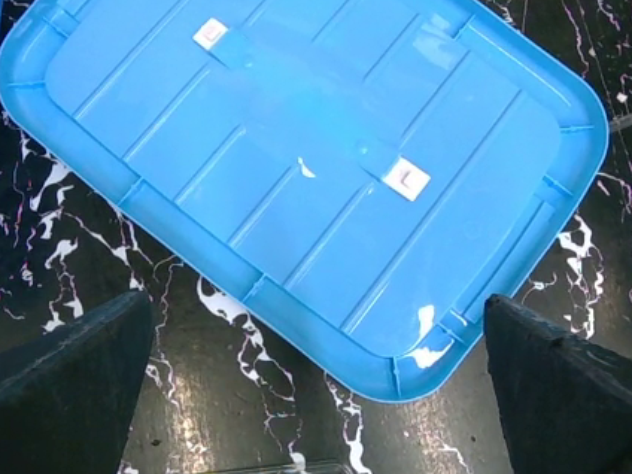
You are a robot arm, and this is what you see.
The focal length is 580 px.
Which side of the fingers is the blue lid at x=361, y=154 on, and how far over, in millimetres?
24 right
Would the blue lid remain out ahead of the end effector after it moves 300 millimeters forward?
no
